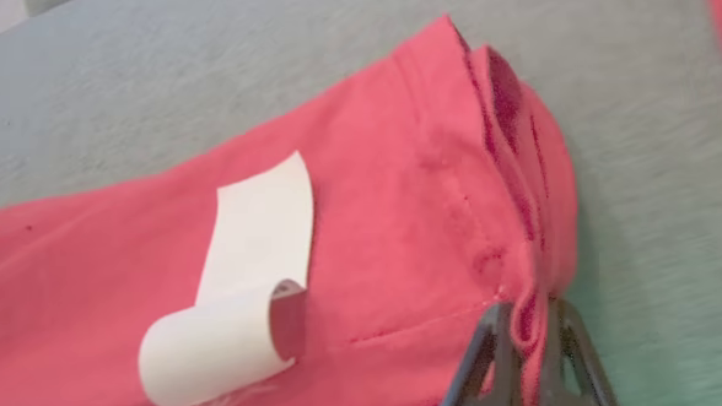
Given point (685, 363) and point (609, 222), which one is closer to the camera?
point (685, 363)

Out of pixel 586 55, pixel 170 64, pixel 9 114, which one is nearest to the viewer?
pixel 586 55

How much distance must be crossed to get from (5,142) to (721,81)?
0.763 ft

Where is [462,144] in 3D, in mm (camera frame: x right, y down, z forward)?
(20, -12, 124)

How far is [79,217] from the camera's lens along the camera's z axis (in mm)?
170

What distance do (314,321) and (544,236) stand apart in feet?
0.158

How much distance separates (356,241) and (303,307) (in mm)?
18

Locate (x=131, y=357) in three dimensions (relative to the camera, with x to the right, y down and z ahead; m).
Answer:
(-0.046, 0.032, 0.136)

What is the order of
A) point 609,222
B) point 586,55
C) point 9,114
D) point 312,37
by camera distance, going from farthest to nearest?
point 9,114, point 312,37, point 586,55, point 609,222

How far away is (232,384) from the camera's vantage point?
11.7 cm

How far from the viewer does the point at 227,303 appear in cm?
12.0

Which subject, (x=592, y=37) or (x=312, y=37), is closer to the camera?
(x=592, y=37)

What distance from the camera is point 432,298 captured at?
11.5 cm

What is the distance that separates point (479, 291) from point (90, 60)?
0.668 ft

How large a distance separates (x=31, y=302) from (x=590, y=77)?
5.63 inches

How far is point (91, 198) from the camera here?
18.0 centimetres

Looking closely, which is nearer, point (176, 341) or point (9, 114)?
point (176, 341)

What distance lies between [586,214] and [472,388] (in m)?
0.057

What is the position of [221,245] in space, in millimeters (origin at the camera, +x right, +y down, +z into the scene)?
(-30, 10, 149)

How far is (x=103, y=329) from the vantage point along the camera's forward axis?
14.9cm

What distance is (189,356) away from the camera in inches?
4.58

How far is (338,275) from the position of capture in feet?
0.422

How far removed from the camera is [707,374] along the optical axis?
0.095 metres
